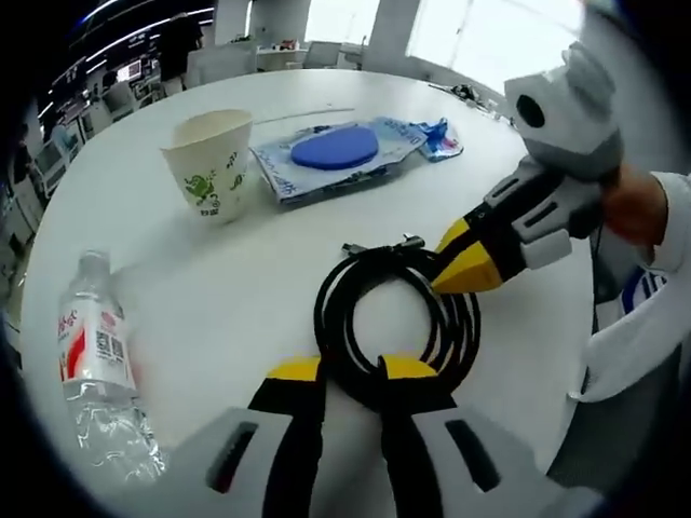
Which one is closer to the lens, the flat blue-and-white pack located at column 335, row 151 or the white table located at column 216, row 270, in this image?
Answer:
The white table.
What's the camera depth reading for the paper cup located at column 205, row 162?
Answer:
11.6 centimeters.
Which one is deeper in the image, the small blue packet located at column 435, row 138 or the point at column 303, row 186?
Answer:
The small blue packet located at column 435, row 138.
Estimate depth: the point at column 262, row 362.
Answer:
11.6 centimeters.
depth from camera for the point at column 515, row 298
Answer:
17.7 centimeters.
